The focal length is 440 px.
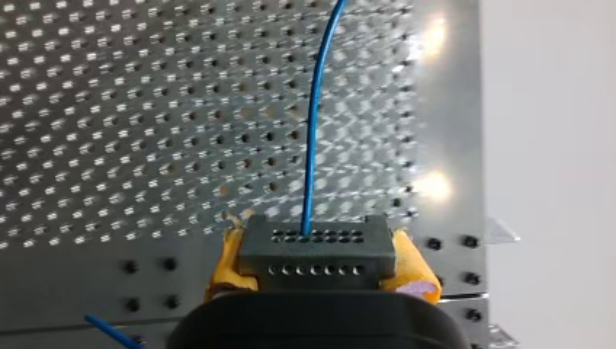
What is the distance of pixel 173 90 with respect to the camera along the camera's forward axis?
13.45 inches

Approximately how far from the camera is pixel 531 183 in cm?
37.1

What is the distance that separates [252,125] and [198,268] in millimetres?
121

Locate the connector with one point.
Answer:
(315, 243)

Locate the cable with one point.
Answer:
(313, 131)

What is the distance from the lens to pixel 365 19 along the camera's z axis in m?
0.343

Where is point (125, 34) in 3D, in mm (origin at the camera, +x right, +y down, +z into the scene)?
(-142, -117, 338)

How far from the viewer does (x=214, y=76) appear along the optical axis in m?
0.342

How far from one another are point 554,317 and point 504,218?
0.348ft

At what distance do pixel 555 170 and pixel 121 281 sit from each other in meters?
0.367

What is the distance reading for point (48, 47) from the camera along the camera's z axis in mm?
339

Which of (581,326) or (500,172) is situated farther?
(581,326)

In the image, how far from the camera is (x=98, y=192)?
0.343 metres

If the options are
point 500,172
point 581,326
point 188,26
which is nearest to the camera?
point 188,26

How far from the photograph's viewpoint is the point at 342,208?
0.351 m

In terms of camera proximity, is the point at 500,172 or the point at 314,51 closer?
the point at 314,51

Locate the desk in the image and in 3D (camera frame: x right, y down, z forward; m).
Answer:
(109, 109), at (-0.155, -0.060, 0.340)

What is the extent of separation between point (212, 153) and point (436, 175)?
17.9 cm

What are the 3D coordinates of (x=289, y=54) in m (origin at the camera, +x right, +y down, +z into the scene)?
(-0.016, -0.104, 0.343)

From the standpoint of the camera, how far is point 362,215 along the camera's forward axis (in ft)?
1.153
